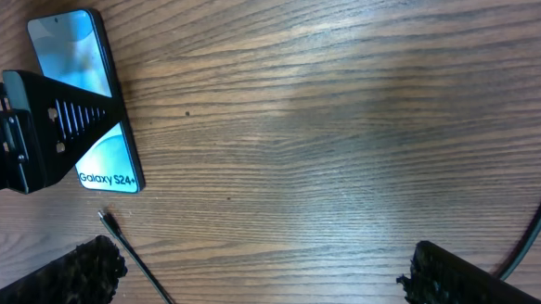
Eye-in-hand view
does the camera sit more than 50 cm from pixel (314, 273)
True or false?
false
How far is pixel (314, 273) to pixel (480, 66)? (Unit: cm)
19.0
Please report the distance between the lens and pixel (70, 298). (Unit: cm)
7.4
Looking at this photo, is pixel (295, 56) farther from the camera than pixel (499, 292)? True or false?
true
